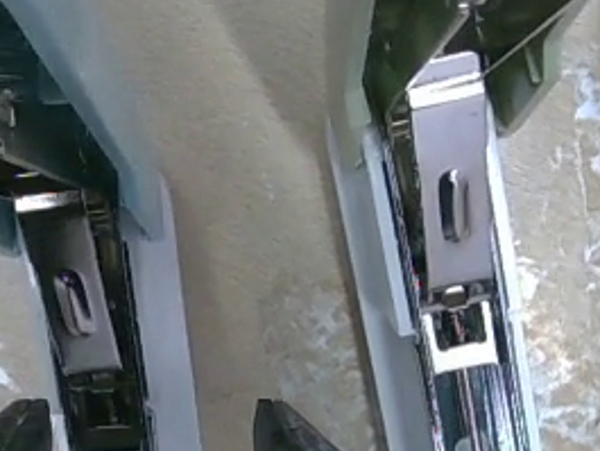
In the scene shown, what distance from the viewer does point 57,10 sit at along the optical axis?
0.078 meters

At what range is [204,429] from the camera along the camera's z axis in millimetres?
188

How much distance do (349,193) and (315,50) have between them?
0.029 m

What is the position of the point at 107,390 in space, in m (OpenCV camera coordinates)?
(-0.032, 0.027, 0.143)

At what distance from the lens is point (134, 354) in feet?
0.468

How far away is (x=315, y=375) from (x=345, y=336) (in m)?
0.010

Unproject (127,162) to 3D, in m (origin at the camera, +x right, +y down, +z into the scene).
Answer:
(-0.023, -0.008, 0.119)

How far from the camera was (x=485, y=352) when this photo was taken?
0.161 meters

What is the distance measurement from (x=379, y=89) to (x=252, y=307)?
69 mm

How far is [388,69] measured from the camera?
12.0 cm

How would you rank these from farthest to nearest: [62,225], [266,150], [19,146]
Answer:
[266,150], [62,225], [19,146]

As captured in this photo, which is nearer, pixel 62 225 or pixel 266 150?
pixel 62 225

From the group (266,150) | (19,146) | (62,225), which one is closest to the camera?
(19,146)

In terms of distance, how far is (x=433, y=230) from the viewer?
0.469 feet

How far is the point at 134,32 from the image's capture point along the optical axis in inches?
6.72

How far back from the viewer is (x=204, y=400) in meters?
0.186

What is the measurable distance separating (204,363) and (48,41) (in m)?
0.117

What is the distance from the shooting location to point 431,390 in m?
0.162

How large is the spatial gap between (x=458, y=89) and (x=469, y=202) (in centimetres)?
1.8

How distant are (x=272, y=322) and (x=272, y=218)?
0.071ft

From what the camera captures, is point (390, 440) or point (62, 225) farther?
point (390, 440)

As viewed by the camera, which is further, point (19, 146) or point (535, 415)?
point (535, 415)

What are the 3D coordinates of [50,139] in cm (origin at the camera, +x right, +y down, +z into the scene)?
(-3.0, -1.0, 10.4)
